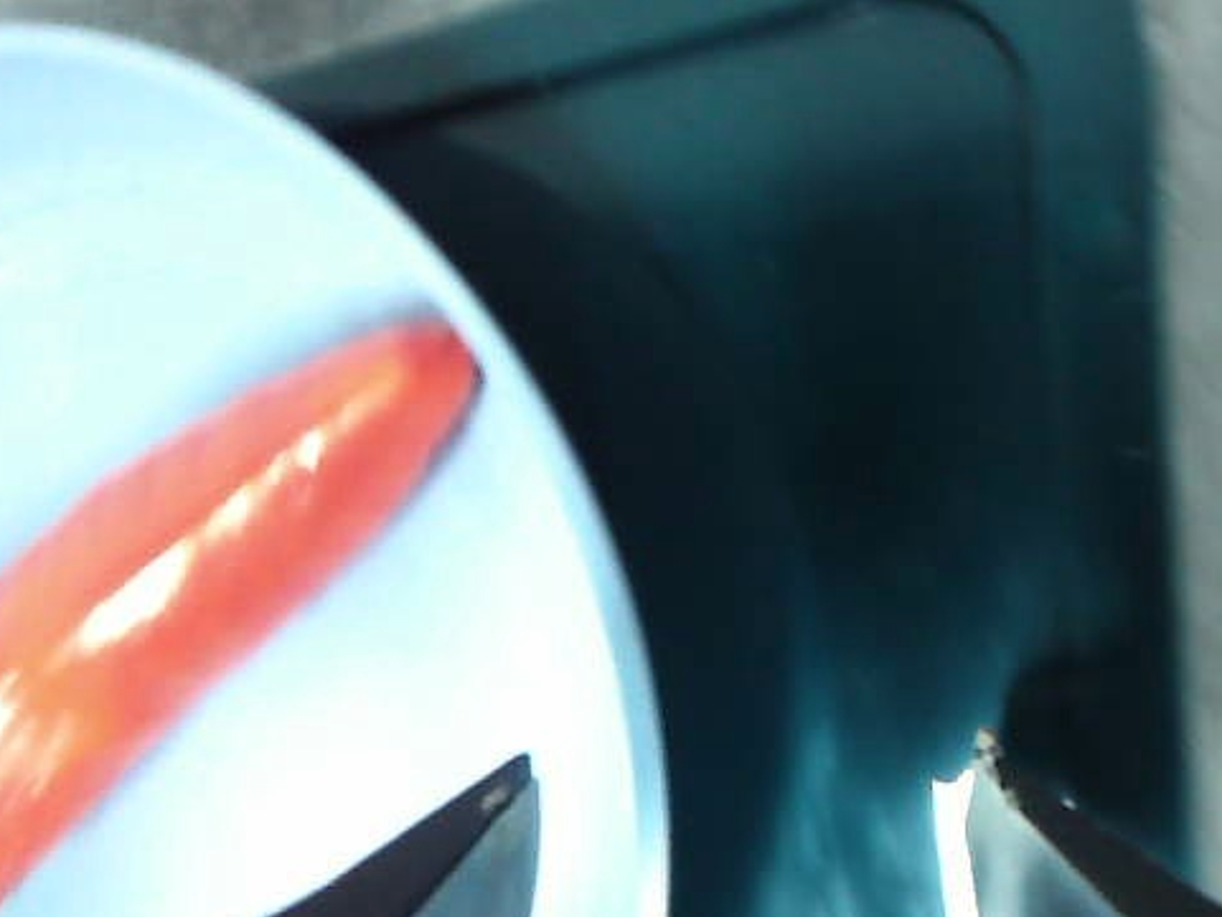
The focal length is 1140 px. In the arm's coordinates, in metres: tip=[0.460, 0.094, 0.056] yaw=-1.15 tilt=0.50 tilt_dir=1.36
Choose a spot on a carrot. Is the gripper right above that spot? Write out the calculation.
Carrot: at (64, 666)
Spot straight below the gripper: (862, 763)
Gap right in the image ≈ -0.106 m
Gap up in the image ≈ 0.010 m
Image right, in the arm's axes = (cos(yaw), sin(yaw)) = (cos(-1.15), sin(-1.15)) = (0.408, -0.913)
Image up, in the arm's axes = (-sin(yaw), cos(yaw)) = (0.913, 0.408)
Move = gap right × image right + gap up × image up = -0.106 × (0.408, -0.913) + 0.010 × (0.913, 0.408) = (-0.034, 0.101) m
Target = tip + move = (0.460, 0.094) + (-0.034, 0.101) = (0.426, 0.195) m
Distance to move = √((-0.034)² + 0.101²) = 0.107 m
Lined up (within 0.02 m)? 0.107 ≥ 0.02, so no
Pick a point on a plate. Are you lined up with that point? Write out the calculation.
Plate: at (143, 242)
Spot straight below the gripper: (862, 763)
Gap right in the image ≈ -0.102 m
Gap up in the image ≈ 0.071 m
Image right, in the arm's axes = (cos(yaw), sin(yaw)) = (cos(-1.15), sin(-1.15)) = (0.408, -0.913)
Image up, in the arm's axes = (-sin(yaw), cos(yaw)) = (0.913, 0.408)
Move = gap right × image right + gap up × image up = -0.102 × (0.408, -0.913) + 0.071 × (0.913, 0.408) = (0.023, 0.122) m
Target = tip + move = (0.460, 0.094) + (0.023, 0.122) = (0.483, 0.216) m
Distance to move = √(0.023² + 0.122²) = 0.124 m
Lined up (within 0.02 m)? 0.124 ≥ 0.02, so no
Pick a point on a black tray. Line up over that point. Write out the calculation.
Black tray: at (799, 222)
Spot straight below the gripper: (862, 763)
Gap right in the image ≈ -0.008 m
Gap up in the image ≈ 0.071 m
Image right, in the arm's axes = (cos(yaw), sin(yaw)) = (cos(-1.15), sin(-1.15)) = (0.408, -0.913)
Image up, in the arm's axes = (-sin(yaw), cos(yaw)) = (0.913, 0.408)
Move = gap right × image right + gap up × image up = -0.008 × (0.408, -0.913) + 0.071 × (0.913, 0.408) = (0.062, 0.036) m
Target = tip + move = (0.460, 0.094) + (0.062, 0.036) = (0.522, 0.130) m
Distance to move = √(0.062² + 0.036²) = 0.072 m
Lined up to begin with (within 0.02 m)? 0.072 ≥ 0.02, so no
